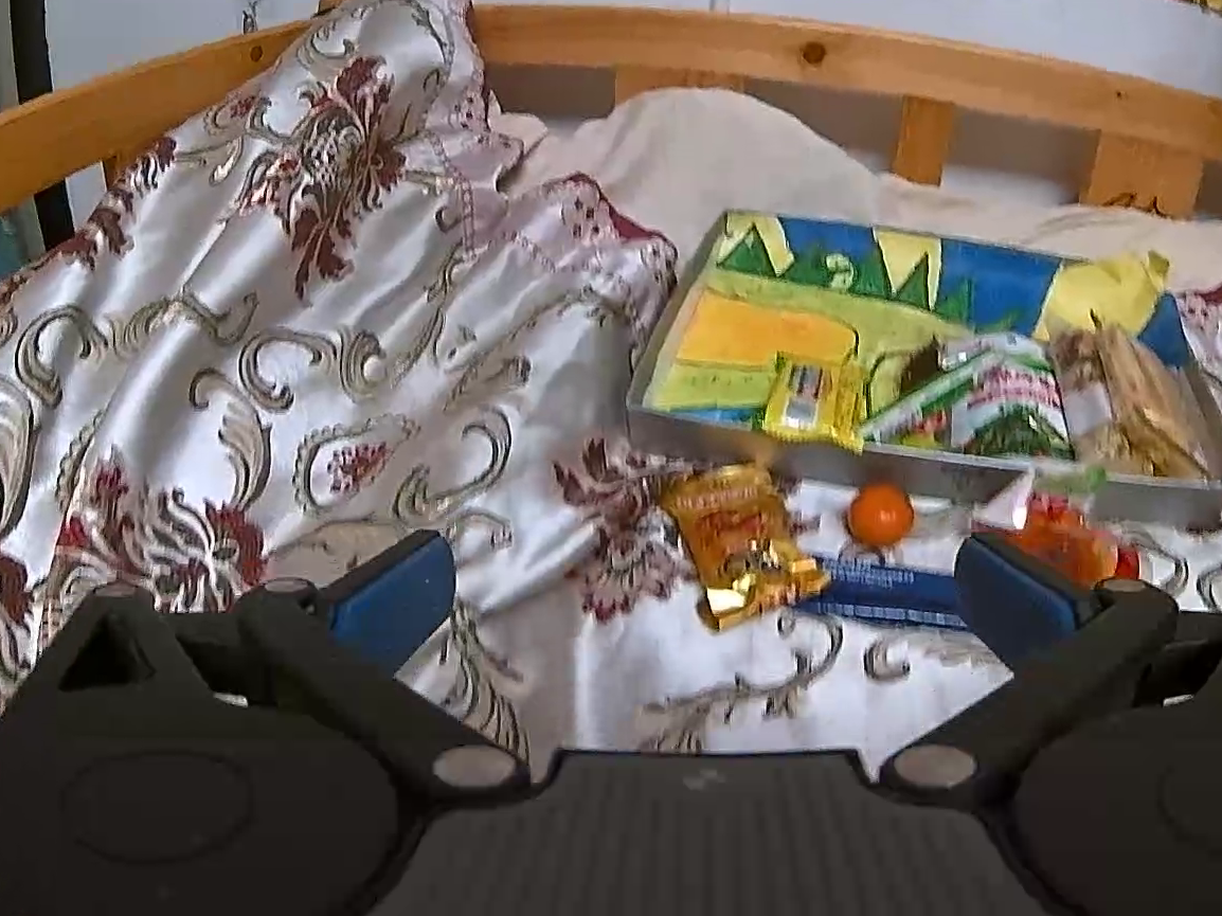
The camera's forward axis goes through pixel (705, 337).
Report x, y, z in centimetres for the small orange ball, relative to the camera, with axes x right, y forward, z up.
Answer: [8.8, 38.3, -8.4]
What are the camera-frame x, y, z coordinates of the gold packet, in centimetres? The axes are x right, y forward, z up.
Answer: [1.8, 36.4, -9.4]
